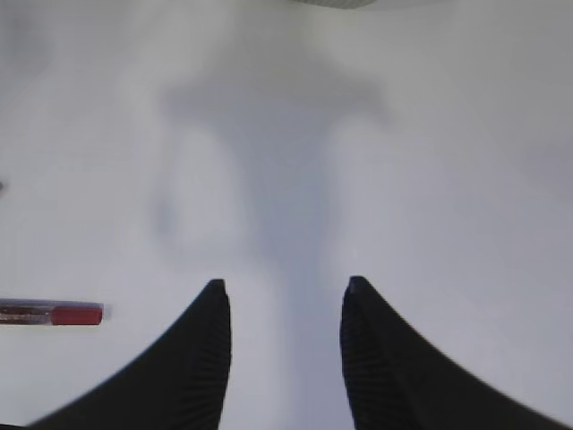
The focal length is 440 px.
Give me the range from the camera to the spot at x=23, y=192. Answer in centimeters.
about 33.2cm
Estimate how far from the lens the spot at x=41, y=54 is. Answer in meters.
about 0.333m
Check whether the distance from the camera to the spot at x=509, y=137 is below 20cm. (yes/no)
no
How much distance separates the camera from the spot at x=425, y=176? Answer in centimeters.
about 36.8cm
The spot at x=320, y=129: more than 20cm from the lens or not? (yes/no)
yes
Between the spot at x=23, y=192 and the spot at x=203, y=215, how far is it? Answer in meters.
about 0.134m
